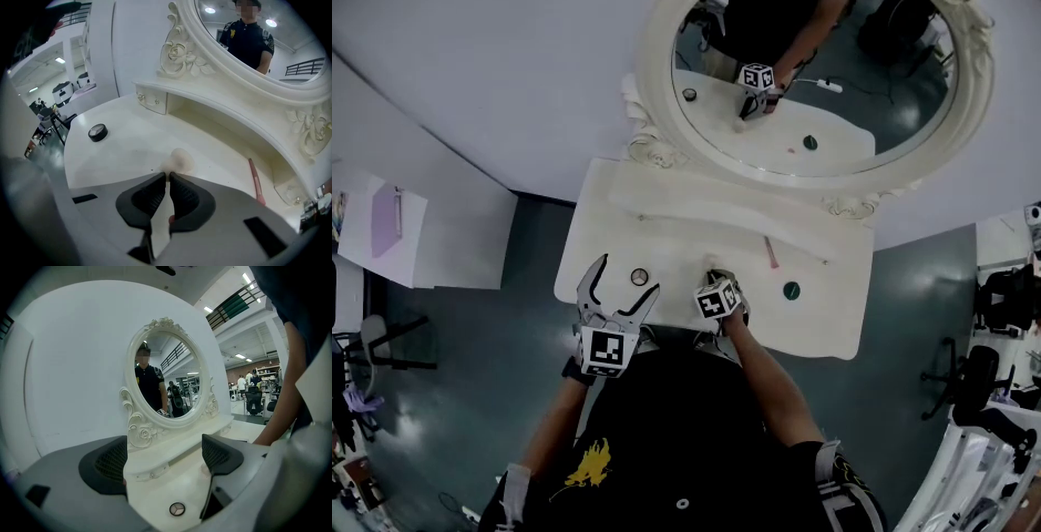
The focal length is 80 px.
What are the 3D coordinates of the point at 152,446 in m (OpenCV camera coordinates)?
(-0.064, 0.267, 0.381)

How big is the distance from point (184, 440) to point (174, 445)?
0.216 feet

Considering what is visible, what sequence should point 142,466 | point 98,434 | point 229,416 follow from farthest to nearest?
point 229,416 → point 98,434 → point 142,466

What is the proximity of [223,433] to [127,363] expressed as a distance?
0.71 m

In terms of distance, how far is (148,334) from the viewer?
37.7 cm

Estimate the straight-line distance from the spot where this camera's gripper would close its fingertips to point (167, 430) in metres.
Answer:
0.33

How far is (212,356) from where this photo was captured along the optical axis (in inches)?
24.67

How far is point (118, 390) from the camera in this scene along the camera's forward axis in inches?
13.14

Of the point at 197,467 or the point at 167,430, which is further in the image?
the point at 167,430

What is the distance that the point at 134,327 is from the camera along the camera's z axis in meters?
0.35

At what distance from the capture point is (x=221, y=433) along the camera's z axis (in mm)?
428

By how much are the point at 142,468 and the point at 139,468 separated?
0.54 inches

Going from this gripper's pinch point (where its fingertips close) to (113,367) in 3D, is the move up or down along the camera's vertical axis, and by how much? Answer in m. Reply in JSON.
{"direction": "up", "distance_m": 0.201}

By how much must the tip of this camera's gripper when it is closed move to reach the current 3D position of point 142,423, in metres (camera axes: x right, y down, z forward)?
(-0.119, 0.076, 0.256)

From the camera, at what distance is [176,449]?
33.2cm

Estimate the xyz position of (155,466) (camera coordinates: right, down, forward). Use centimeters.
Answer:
(-3.6, 27.5, 25.2)

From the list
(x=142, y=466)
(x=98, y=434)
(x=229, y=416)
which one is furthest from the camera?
(x=229, y=416)

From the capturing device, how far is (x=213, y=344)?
2.161 feet

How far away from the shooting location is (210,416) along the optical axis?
1.755ft

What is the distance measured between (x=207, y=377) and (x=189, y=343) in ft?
0.89

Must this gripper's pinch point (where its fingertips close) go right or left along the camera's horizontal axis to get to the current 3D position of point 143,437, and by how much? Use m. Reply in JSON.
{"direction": "left", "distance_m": 0.110}

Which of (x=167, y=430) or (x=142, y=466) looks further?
(x=167, y=430)

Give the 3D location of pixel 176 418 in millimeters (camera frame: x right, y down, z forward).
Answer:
(68, 128, 450)

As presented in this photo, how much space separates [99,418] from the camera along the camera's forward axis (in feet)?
1.02

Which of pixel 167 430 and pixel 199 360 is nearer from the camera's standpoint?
pixel 167 430

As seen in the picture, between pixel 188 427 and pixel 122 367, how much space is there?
1.671ft

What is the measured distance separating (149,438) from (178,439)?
16.1cm
